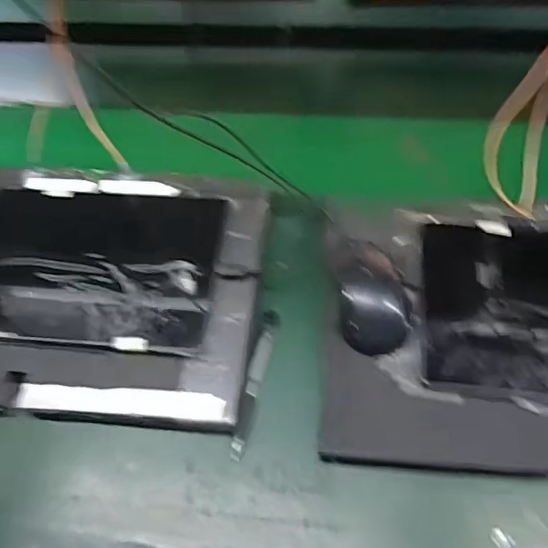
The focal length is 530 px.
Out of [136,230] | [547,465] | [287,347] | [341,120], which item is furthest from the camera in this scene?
[341,120]

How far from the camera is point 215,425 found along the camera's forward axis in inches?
17.54

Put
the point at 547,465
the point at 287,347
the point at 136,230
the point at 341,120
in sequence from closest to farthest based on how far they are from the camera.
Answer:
the point at 547,465 → the point at 287,347 → the point at 136,230 → the point at 341,120

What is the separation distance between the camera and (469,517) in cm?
41.4

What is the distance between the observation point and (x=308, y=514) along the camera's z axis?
0.424 metres

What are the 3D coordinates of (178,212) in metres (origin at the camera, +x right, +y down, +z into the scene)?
(-0.126, -0.083, 0.697)

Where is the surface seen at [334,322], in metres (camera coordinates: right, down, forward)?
(0.052, 0.040, 0.464)

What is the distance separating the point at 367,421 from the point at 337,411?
26mm

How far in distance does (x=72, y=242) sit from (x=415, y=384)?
0.418 meters

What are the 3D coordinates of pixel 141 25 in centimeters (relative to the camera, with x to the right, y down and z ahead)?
(-19.4, -36.4, 75.7)

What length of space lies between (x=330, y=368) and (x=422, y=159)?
41.0 centimetres

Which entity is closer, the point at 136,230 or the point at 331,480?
the point at 331,480

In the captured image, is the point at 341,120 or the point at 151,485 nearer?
the point at 151,485

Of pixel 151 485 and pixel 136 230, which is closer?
pixel 151 485

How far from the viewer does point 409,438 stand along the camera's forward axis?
0.442 m

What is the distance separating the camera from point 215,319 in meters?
0.480

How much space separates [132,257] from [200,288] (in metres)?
0.220

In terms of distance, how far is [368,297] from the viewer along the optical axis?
45.9cm

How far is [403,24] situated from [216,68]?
0.279 m

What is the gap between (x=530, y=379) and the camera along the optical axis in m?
0.438

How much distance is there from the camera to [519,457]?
42.1 centimetres

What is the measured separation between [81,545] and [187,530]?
0.081 m

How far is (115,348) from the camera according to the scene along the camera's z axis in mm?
463
